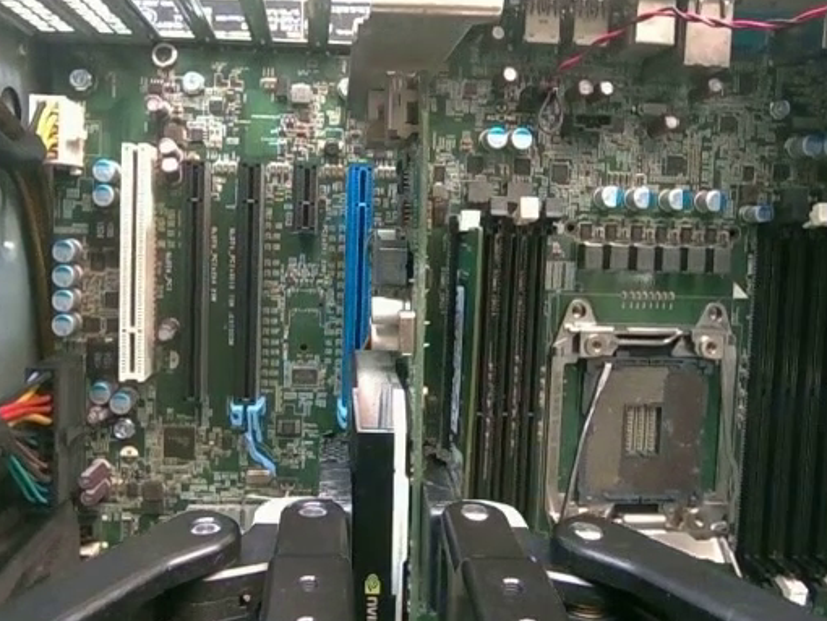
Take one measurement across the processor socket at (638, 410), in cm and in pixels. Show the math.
Physical size ≈ 7.7 cm
Edge pixels: (548, 408), (732, 413)
Size in the image = √((732 - 548)² + (413 - 408)²) = 184 px
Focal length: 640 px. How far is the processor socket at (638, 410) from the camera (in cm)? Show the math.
Distance = focal length · physical size / size in the image = 640 · 7.7 / 184 = 26.8 cm
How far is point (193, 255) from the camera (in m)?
0.234
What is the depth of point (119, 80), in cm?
23.8
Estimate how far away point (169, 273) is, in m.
0.242
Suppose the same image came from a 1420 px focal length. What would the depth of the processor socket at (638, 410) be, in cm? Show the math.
Distance = focal length · physical size / size in the image = 1420 · 7.7 / 184 = 59.4 cm
